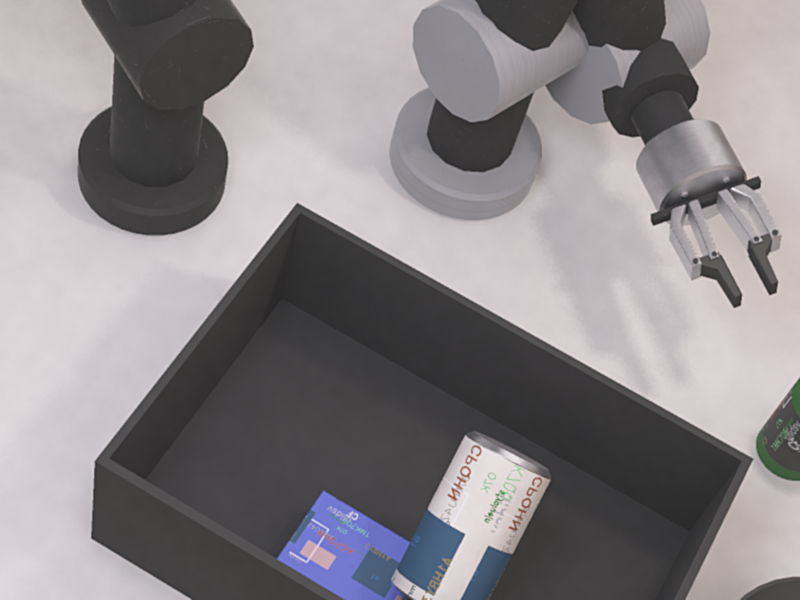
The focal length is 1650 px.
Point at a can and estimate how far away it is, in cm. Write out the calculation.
Location: (471, 523)
Opposite edges: (428, 508), (512, 551)
Span in pixels = √((512 − 428)² + (551 − 508)²) = 94 px
Real span ≈ 6.4 cm
Distance = focal length × real span ÷ span in pixels = 1650 × 6.4 ÷ 94 = 112.3 cm
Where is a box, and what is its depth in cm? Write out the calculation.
Location: (345, 551)
Opposite edges: (300, 524), (390, 579)
Span in pixels = √((390 − 300)² + (579 − 524)²) = 105 px
Real span ≈ 7.6 cm
Distance = focal length × real span ÷ span in pixels = 1650 × 7.6 ÷ 105 = 119.4 cm
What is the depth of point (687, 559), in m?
1.16
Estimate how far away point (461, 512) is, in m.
1.11
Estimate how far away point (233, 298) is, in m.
1.17
